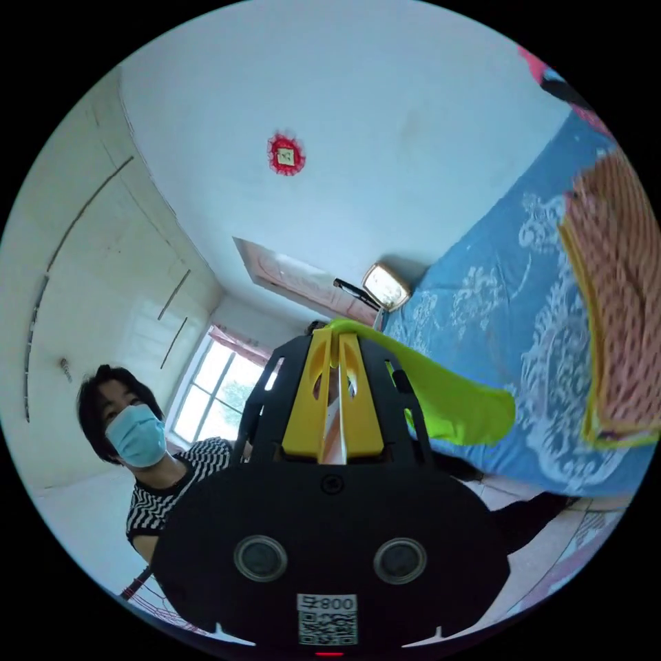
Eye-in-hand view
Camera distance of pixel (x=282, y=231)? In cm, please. 155.2 cm.
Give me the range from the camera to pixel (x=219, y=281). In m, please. 3.392 m.
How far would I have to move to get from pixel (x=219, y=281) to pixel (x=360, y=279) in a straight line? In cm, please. 305.3 cm.
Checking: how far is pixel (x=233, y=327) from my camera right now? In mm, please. 3783 mm.
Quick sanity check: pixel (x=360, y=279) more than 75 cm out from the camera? Yes.
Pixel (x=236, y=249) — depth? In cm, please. 211.8 cm.
